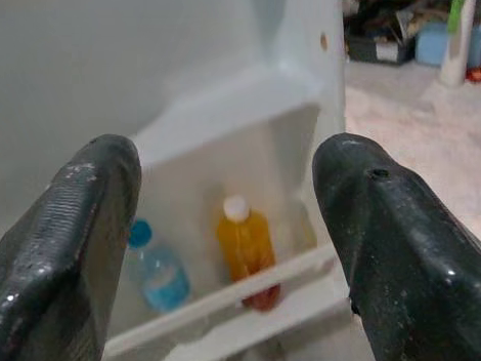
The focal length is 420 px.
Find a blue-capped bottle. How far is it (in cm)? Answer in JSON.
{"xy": [158, 274], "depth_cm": 51.1}
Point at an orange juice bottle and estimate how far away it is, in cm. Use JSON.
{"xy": [242, 231], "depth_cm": 51.0}
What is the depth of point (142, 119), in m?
0.415
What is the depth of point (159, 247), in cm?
50.6
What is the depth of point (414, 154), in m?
1.110
